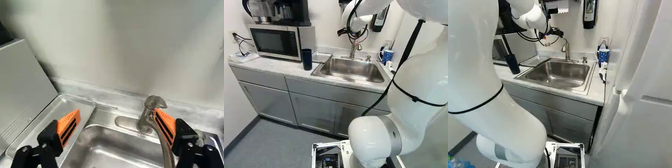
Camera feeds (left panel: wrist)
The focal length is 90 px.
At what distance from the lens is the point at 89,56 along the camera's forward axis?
15.41 inches

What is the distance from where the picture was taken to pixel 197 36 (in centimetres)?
23.7

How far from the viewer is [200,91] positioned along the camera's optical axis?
32.4 cm

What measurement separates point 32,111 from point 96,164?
0.403m

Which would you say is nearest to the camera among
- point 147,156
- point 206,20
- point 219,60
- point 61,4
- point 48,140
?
point 48,140

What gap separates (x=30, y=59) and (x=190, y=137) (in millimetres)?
520

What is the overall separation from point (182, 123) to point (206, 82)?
0.965ft

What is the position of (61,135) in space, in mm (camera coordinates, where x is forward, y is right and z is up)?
(121, -65, -67)

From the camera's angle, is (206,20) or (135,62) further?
(135,62)

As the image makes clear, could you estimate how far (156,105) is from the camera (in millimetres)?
275

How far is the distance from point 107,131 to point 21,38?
0.575 metres

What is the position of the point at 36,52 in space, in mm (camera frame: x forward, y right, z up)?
(478, -360, 149)

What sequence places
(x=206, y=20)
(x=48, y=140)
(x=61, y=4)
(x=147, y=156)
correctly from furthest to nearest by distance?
(x=147, y=156)
(x=61, y=4)
(x=206, y=20)
(x=48, y=140)

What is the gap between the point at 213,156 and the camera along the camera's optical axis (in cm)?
8.0

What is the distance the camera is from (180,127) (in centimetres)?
11.1

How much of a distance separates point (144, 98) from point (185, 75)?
176 millimetres

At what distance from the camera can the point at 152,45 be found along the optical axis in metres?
0.289

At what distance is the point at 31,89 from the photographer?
404 mm

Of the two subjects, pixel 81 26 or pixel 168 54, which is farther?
pixel 81 26

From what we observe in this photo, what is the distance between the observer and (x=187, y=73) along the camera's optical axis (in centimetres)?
30.3

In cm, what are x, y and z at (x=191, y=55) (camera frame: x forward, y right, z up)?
(26.8, 23.2, 8.5)

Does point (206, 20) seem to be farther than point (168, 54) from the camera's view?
No

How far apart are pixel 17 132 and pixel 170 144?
53.5 centimetres
